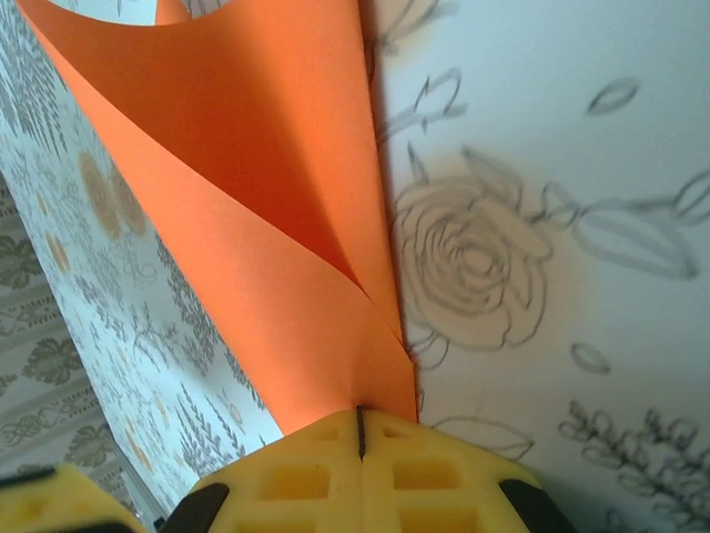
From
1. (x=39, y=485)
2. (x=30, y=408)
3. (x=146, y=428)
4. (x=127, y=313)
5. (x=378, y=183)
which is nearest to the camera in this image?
(x=378, y=183)

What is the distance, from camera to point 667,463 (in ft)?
0.165

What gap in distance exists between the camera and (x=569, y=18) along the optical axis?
0.042 m

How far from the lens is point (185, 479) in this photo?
0.281 meters

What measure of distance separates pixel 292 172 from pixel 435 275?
0.094 ft

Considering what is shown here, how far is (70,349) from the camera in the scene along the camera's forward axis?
588 mm

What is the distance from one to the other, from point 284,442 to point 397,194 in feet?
0.152

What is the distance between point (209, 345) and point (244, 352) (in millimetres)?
65

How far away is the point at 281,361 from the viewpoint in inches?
3.57

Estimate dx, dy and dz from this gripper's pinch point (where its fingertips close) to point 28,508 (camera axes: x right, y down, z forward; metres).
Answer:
(-0.082, 0.023, 0.011)

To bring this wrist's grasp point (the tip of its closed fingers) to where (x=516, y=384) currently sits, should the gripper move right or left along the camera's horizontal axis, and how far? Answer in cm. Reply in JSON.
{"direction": "right", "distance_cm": 2.2}

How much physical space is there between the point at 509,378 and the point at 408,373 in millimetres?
19

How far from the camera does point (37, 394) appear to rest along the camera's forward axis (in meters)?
0.567

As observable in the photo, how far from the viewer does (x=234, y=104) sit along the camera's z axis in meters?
0.072

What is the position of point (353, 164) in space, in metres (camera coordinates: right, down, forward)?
(-0.001, -0.015, 0.065)

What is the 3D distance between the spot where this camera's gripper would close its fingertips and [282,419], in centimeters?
2.2

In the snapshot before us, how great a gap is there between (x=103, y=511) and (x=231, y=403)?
0.060 m

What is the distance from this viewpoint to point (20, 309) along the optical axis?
1.779ft

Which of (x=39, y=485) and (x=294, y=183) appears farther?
(x=39, y=485)

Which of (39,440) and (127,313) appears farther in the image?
(39,440)

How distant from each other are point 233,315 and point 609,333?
6.8 centimetres

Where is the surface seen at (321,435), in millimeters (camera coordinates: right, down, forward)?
(-7, 31, 78)

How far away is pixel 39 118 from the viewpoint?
0.227 meters

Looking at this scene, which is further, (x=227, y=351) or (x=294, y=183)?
(x=227, y=351)

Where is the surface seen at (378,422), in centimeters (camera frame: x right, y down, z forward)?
(0.4, 3.0, 8.2)

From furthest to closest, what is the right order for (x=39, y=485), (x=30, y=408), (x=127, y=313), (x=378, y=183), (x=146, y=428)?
(x=30, y=408) > (x=146, y=428) > (x=127, y=313) > (x=39, y=485) > (x=378, y=183)

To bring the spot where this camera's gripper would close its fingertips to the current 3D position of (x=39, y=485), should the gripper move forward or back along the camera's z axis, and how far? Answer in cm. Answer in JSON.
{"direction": "forward", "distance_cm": 1.9}
